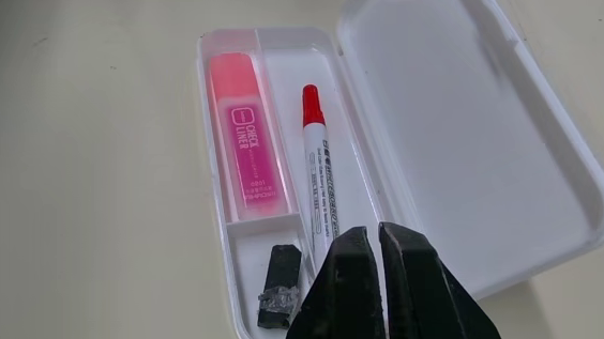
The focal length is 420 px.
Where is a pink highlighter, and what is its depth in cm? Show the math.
Location: (243, 135)
Edges: (219, 142), (267, 130)
Size in pixels = √((267 - 219)² + (142 - 130)²) = 49 px
Real size ≈ 2.8 cm
Distance from the camera = focal length × real size / size in pixels = 420 × 2.8 / 49 = 24.0 cm
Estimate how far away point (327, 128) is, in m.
0.249
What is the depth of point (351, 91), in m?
0.261
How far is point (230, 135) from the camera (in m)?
0.229
